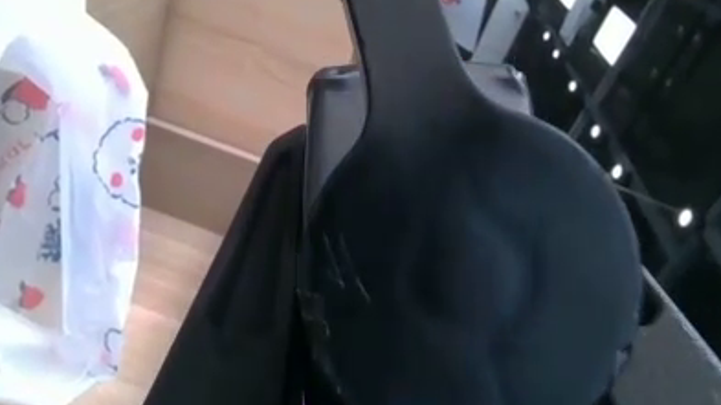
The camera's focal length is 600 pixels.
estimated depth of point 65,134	461 mm
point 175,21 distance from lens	762 mm
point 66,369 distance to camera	508 mm
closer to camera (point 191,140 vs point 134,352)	point 134,352
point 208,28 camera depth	764 mm
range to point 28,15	329 mm
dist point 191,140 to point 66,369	380 mm
